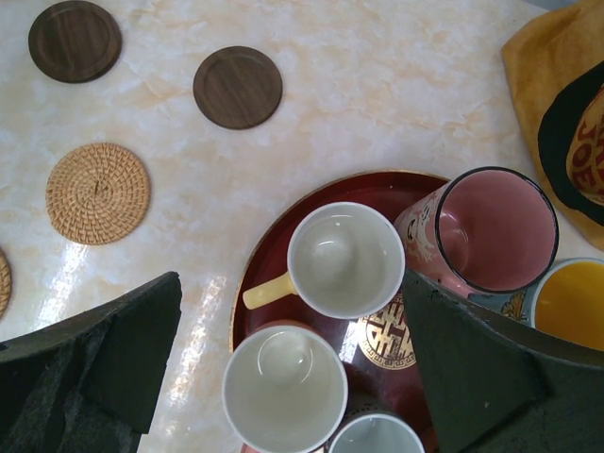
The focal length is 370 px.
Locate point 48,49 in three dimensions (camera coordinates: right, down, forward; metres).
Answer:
(-0.256, -0.182, 0.369)

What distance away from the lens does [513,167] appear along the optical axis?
0.39 metres

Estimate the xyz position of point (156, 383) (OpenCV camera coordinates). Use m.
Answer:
(-0.048, 0.051, 0.121)

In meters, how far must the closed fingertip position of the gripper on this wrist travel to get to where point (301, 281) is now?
0.11

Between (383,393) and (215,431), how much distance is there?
15.7cm

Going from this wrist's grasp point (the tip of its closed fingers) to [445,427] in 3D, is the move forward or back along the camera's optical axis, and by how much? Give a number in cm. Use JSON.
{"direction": "back", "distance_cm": 4.2}

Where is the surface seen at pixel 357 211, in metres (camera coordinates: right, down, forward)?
(0.039, -0.013, 0.265)

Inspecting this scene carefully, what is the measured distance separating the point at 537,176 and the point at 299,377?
1.028 feet

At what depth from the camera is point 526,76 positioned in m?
0.39

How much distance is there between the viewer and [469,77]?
0.40 metres

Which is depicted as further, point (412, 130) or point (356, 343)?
point (412, 130)

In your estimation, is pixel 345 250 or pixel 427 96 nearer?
pixel 345 250

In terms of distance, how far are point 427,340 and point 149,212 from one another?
0.30 metres

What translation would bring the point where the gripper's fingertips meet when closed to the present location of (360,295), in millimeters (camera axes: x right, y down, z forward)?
(47, 29, 126)

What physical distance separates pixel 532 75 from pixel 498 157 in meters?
0.09

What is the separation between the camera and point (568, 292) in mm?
302

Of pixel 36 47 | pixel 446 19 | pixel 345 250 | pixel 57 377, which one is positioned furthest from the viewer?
pixel 446 19

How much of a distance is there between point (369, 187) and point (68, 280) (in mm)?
299

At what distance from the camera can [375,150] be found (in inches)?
14.89

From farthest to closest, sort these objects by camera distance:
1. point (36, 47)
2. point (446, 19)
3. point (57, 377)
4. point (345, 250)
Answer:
1. point (446, 19)
2. point (36, 47)
3. point (345, 250)
4. point (57, 377)

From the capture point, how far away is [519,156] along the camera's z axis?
387 millimetres

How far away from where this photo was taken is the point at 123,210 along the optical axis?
0.35 meters

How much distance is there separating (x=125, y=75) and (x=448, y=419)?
408mm

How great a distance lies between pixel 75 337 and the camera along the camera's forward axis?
0.266ft

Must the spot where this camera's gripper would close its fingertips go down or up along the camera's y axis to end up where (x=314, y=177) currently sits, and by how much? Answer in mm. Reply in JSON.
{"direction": "up", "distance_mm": 72}

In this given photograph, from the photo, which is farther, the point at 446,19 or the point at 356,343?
the point at 446,19

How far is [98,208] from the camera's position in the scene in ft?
1.15
